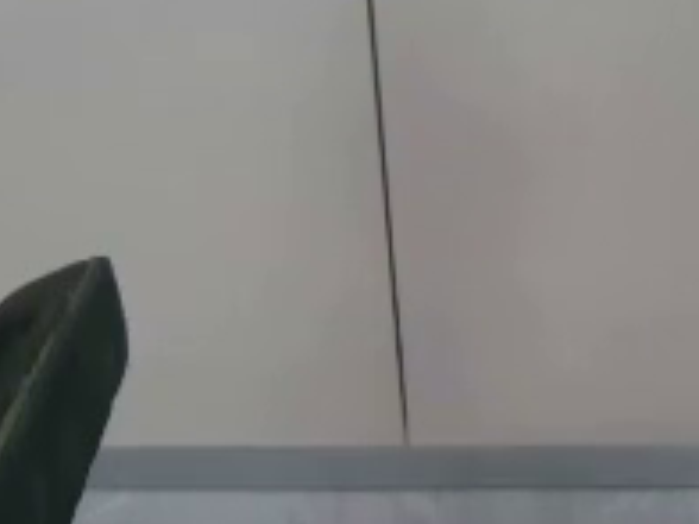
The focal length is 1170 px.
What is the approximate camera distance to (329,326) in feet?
2.55

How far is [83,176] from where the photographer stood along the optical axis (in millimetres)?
709

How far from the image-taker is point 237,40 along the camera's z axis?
64.0cm

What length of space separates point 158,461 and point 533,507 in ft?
1.04

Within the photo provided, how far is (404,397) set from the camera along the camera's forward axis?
82.1cm

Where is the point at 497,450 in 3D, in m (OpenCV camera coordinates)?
(0.125, 0.158, 0.955)

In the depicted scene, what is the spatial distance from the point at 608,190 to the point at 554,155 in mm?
42

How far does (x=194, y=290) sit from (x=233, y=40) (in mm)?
187

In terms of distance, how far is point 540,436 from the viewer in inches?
32.90

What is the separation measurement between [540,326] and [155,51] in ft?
0.98

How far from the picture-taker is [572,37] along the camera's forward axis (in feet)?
2.04

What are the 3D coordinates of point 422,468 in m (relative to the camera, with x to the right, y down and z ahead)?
(0.064, 0.176, 0.977)

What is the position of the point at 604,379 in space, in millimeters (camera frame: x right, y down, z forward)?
(179, 82, 793)

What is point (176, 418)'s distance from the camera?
0.85 metres

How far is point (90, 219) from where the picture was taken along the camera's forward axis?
2.399 ft

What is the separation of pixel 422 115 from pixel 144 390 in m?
0.30

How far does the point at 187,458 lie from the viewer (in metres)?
0.98
